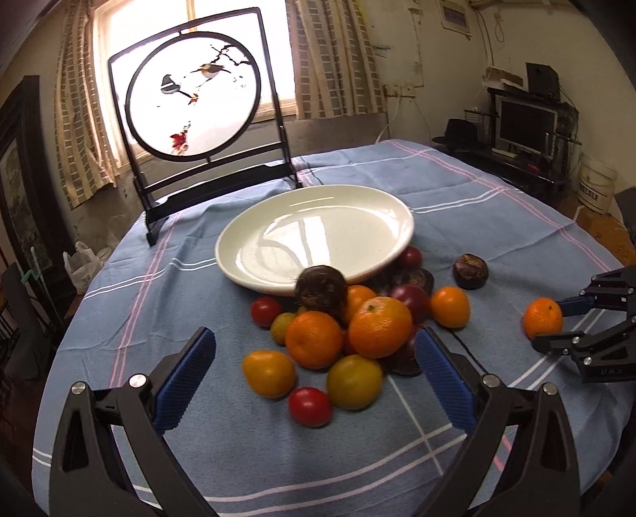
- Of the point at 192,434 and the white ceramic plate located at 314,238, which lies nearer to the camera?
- The point at 192,434, by the look of it.
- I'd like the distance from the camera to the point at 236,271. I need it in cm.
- About 27.3 cm.
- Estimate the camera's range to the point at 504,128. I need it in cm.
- I'd estimate 100.0 cm.
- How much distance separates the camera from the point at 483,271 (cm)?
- 21.0 cm from the camera.
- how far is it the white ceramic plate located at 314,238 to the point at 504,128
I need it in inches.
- Roughly 62.1 in in a straight line.
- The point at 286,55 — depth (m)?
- Around 0.889 m.
